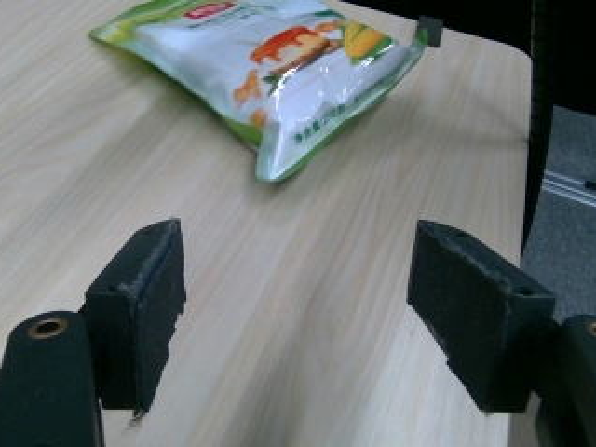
[request] How far away does the surface at (503, 108) sit from the point where this was shot in m?
[reply] It's 0.286 m away.
[request] Find the real distance, not the image one, between the surface at (164, 189) and the surface at (114, 360). Answer in m.
[reply] I get 0.148 m.
[request] How far off is the surface at (397, 60) from whoever took this picture in m?
[reply] Maybe 0.232 m.
[request] For this image, determine the depth of the surface at (114, 360). Answer in m.
[reply] 0.068 m, roughly.
[request] From where this photo was taken, how far away is the surface at (226, 101) in m?
[reply] It's roughly 0.216 m from the lens.
